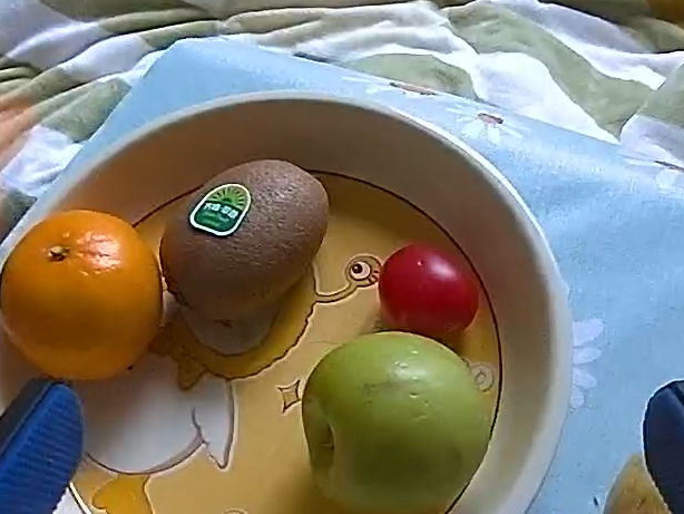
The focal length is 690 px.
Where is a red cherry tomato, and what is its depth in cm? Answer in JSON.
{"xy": [429, 291], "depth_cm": 21.3}
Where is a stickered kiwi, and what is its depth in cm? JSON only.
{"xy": [245, 235], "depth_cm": 21.8}
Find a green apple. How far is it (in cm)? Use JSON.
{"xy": [398, 423], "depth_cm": 16.6}
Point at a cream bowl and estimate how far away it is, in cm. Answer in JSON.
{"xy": [535, 283], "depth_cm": 20.7}
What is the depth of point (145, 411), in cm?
22.2
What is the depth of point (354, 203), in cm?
26.2
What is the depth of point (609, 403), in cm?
21.3
